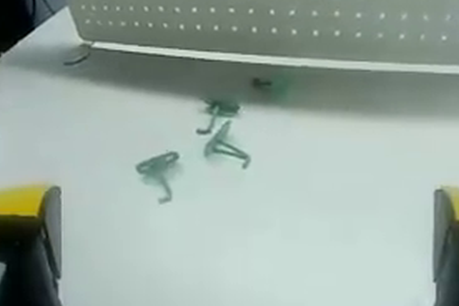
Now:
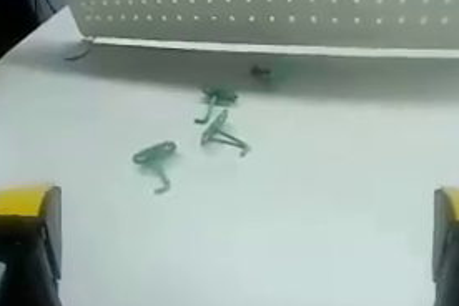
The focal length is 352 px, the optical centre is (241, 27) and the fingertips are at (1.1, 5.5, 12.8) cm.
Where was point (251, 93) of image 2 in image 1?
[253, 105]
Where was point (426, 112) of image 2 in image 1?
[424, 127]
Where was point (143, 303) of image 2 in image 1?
out of view
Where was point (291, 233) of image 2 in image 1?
[293, 244]
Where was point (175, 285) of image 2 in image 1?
[178, 293]
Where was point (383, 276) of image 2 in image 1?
[381, 286]
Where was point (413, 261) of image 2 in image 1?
[413, 267]
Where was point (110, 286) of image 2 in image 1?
[113, 293]
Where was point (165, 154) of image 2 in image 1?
[167, 163]
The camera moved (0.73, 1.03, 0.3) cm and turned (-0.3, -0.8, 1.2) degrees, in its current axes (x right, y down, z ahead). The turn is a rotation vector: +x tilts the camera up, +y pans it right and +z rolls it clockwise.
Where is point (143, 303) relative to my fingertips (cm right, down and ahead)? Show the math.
Match in image 1: out of view, so can't triangulate
Depth ~ 19.0 cm
Right of the camera ~ -7.1 cm
Down from the camera ~ 20.1 cm
Offset = (right, down, depth) - fingertips = (-7.1, 20.1, 19.0) - (1.1, 5.5, 12.8) = (-8.2, 14.6, 6.2) cm
Between the fingers? no
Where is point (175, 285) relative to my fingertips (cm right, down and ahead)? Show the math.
Match in image 1: (178, 293)
Lens distortion: significant, but it mostly cancels in the depth
Corrected for the turn = (178, 293) rotated by (0.3, 0.8, -1.2) degrees = (189, 291)
Shift in x = 189 - 175 = 14 px
Pixels from centre = 189 - 241 = -52 px
Depth = (focal length * move right - pixels from centre * move ahead) / shift = (352 * 0.73 - (-52) * 0.3) / 14 = (256.96 - (-15.6)) / 14 = 272.56 / 14 = 19.5 cm
Right of the camera ~ -4.6 cm
Down from the camera ~ 18.1 cm
Offset = (right, down, depth) - fingertips = (-4.6, 18.1, 19.5) - (1.1, 5.5, 12.8) = (-5.7, 12.6, 6.7) cm
Between the fingers? no
